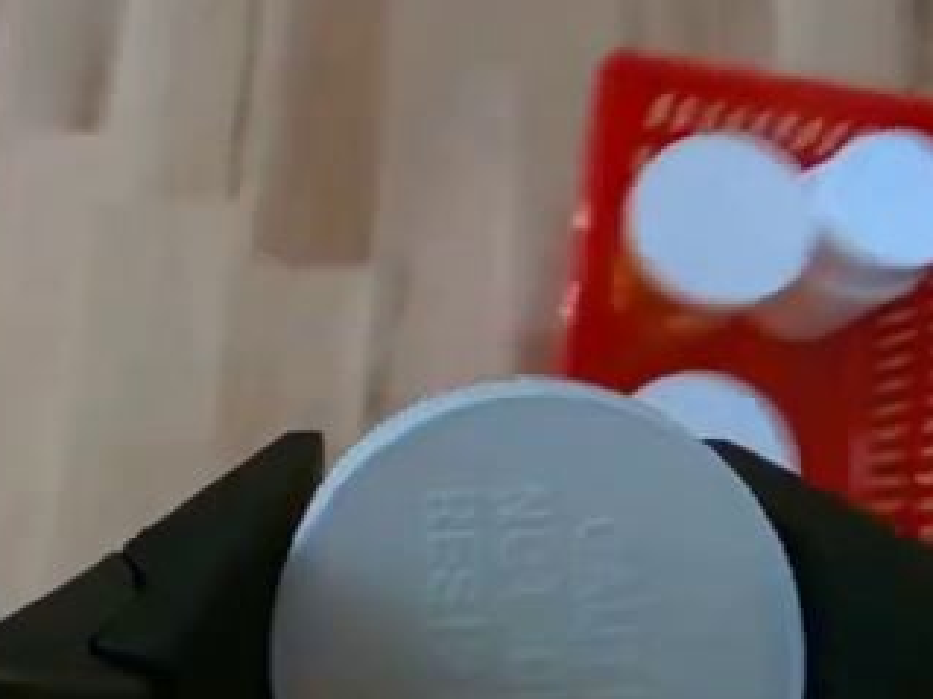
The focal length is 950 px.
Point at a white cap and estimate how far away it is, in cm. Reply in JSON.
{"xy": [539, 624], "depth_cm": 7.7}
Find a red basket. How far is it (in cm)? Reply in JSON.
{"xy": [890, 393], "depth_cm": 27.4}
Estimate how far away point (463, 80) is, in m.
0.318
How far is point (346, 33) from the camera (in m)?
0.323
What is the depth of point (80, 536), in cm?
28.2
